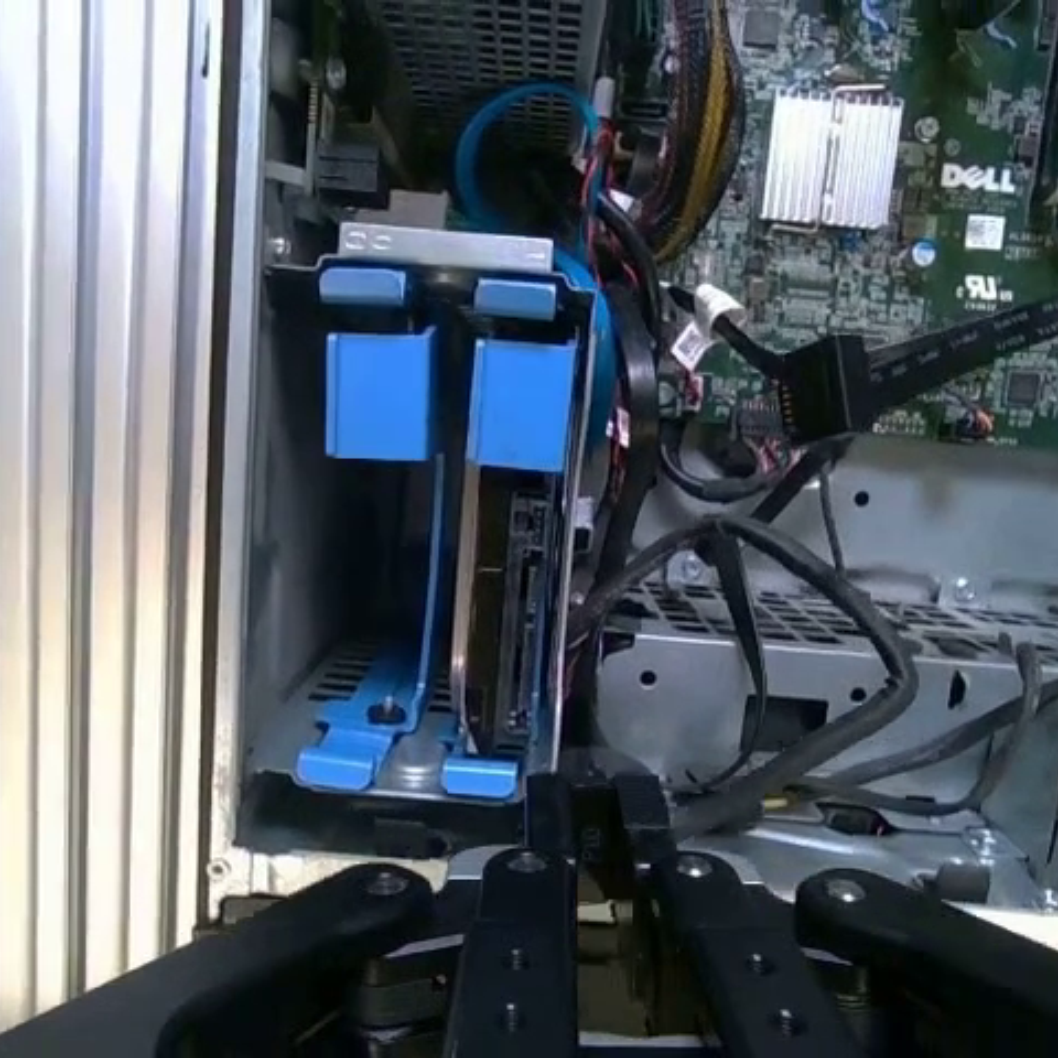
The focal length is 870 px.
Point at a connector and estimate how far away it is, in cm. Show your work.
Pixel: (823, 380)
Edge pixels: (815, 344), (835, 434)
Span in pixels = sqrt((835 - 815)^2 + (434 - 344)^2) = 92 px
True span: about 1.3 cm
Distance = focal length * true span / span in pixels = 870 * 1.3 / 92 = 12.3 cm
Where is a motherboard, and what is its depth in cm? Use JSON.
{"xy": [1039, 115], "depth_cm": 29.8}
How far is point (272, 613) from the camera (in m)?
0.216
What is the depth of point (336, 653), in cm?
27.8
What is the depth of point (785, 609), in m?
0.303
